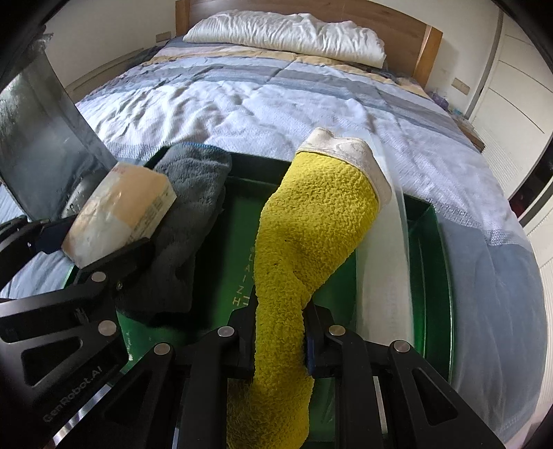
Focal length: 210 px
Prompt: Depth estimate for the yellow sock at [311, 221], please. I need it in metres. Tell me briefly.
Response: Looks like 0.106 m.

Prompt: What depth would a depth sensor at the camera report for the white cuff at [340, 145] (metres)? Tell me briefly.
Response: Its depth is about 0.126 m.

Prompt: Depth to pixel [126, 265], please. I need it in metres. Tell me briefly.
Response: It's roughly 0.087 m from the lens.

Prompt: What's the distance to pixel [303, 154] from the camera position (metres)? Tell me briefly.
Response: Approximately 0.134 m.

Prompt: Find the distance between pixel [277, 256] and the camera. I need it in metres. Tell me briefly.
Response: Somewhere near 0.096 m.

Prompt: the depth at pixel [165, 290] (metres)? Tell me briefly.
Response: That's 0.101 m.

